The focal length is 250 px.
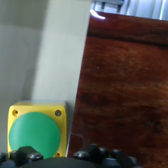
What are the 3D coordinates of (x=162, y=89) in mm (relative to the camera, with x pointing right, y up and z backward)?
(191, -14, -631)

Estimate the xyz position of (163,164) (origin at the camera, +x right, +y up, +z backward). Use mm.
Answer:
(197, -199, -641)

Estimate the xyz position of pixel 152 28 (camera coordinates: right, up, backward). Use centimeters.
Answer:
(16.7, 13.5, -62.1)

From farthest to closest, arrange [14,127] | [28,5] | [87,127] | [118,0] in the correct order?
[87,127] > [118,0] > [28,5] > [14,127]

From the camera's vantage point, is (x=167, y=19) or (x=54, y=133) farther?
(x=167, y=19)

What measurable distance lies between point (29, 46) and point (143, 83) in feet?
1.170

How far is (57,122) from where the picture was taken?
0.980ft

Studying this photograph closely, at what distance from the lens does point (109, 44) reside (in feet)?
2.034

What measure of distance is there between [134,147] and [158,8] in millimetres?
348

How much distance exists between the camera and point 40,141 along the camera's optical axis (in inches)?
10.91

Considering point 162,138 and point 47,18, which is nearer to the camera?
point 47,18

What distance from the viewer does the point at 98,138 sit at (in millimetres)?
632

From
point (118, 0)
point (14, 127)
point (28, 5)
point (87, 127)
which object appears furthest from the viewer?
point (87, 127)

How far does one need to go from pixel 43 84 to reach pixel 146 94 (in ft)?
1.128

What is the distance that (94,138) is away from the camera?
632 millimetres

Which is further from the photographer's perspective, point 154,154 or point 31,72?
point 154,154

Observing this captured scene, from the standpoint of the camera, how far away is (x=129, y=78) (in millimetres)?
627

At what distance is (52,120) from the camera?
28.4 cm

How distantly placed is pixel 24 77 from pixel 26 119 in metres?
0.097

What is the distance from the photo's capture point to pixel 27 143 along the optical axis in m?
0.275

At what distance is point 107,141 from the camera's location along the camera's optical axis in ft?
2.080

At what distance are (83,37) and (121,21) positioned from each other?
0.287 metres

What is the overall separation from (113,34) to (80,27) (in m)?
0.275
